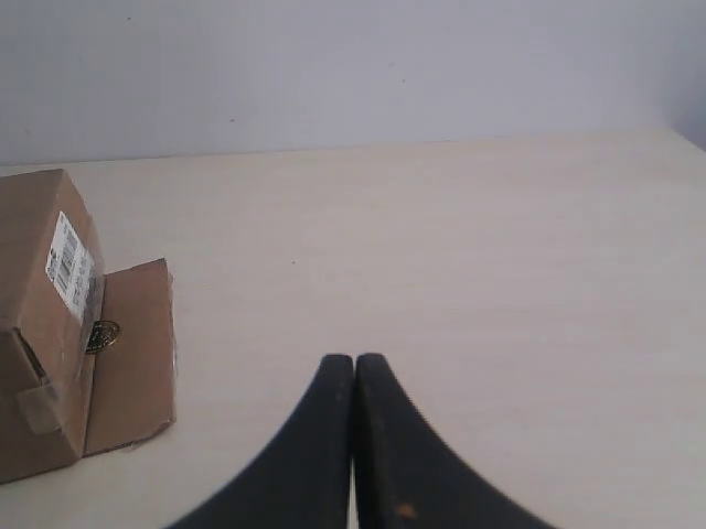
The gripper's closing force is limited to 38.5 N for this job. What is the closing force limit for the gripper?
38.5 N

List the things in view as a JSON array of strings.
["cardboard box", "white label with barcode", "light tabletop", "pale wall", "black gripper fingers"]

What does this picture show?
It shows a brown cardboard box with a flap folded out on a light tabletop, seen from behind a pair of black gripper fingers.

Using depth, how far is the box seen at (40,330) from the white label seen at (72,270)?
0.073 m.

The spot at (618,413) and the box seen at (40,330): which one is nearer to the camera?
The box seen at (40,330).

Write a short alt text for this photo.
An open cardboard box sits at the left of a mostly empty pale surface, with dark gripper fingers in the foreground.

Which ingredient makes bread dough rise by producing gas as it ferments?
Yeast

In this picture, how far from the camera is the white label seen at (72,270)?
0.340 m.

